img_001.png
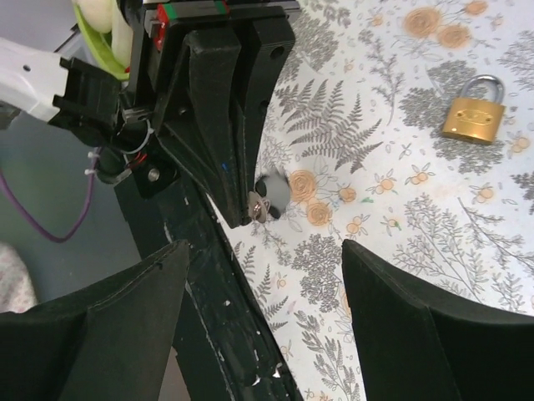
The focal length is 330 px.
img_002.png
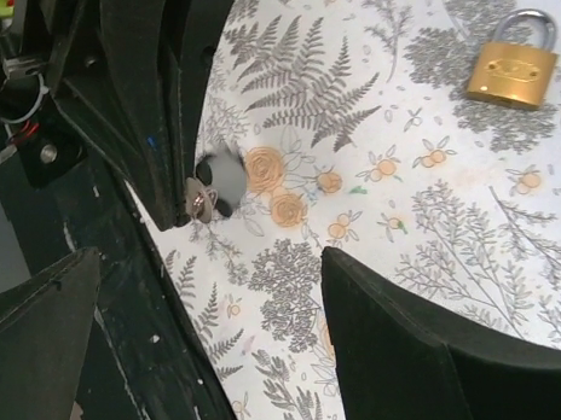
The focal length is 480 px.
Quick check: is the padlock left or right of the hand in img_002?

Right

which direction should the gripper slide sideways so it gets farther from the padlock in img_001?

Left

